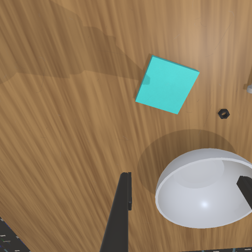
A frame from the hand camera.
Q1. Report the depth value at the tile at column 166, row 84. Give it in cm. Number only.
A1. 20.0

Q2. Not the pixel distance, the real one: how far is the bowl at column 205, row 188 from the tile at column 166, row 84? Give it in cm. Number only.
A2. 16.5

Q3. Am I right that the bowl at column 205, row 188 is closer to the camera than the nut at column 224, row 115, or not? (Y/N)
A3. N

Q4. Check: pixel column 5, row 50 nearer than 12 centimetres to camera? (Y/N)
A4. N

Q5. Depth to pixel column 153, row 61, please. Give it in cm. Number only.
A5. 18.8

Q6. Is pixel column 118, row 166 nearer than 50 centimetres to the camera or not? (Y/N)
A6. Y

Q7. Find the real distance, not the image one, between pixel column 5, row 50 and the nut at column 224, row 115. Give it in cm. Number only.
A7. 23.6

